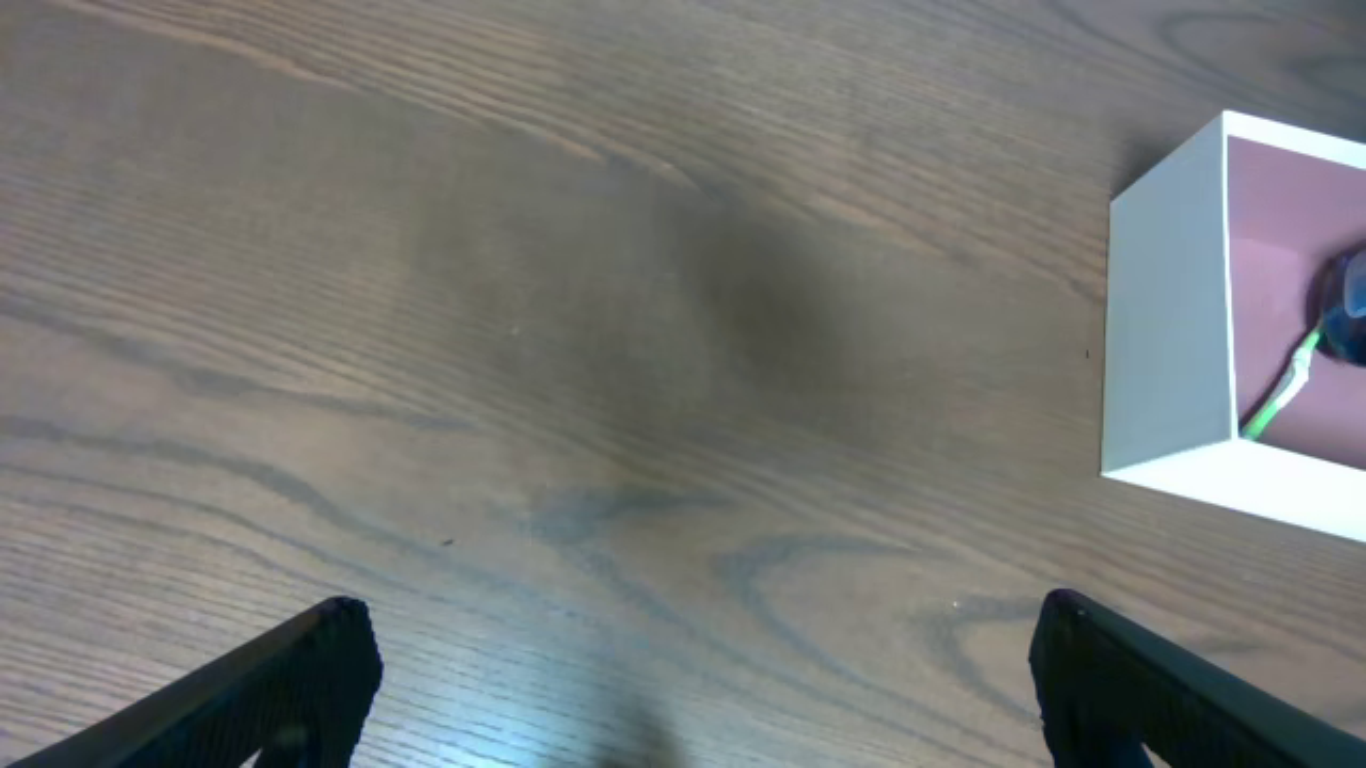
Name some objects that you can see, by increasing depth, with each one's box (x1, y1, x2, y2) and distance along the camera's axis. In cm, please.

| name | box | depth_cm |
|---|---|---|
| white box | [1101, 113, 1366, 542] | 35.4 |
| green toothbrush | [1240, 324, 1323, 442] | 42.5 |

